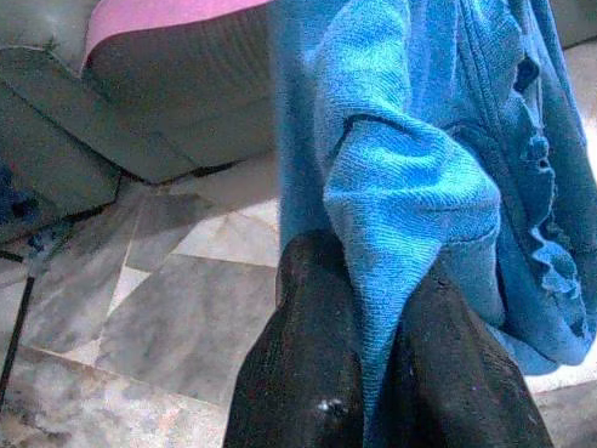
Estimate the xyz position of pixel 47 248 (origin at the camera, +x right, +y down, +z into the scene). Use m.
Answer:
(-0.645, 0.063, 1.307)

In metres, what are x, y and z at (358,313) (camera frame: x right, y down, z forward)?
(0.009, 0.013, 0.069)

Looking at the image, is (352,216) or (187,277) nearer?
(352,216)

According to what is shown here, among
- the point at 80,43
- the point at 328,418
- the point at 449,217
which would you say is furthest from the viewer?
the point at 80,43

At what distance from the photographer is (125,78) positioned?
945mm

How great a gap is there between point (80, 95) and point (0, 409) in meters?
0.703

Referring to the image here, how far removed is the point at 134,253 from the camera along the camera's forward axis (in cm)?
121.3

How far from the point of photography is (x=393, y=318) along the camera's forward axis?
0.227 feet

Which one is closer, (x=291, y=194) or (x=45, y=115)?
(x=291, y=194)

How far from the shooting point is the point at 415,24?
11.3 cm

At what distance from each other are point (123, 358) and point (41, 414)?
20.8 centimetres

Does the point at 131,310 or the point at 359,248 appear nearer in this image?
the point at 359,248

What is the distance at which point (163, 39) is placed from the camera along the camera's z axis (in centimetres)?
88.4

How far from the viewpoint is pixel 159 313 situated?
3.566 feet

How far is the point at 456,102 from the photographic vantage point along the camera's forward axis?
0.413 feet

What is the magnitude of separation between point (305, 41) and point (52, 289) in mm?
1321

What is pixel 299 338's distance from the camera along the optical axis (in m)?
0.063

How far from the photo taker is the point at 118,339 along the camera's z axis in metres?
1.093

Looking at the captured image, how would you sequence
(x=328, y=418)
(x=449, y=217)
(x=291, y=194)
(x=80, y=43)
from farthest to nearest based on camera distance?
(x=80, y=43)
(x=291, y=194)
(x=449, y=217)
(x=328, y=418)

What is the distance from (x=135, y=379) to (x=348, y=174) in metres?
1.057

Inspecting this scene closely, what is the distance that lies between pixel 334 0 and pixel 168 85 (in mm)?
925

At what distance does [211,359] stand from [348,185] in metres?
0.960

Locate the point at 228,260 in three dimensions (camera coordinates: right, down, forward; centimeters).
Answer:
(-15.2, 8.0, 109.0)
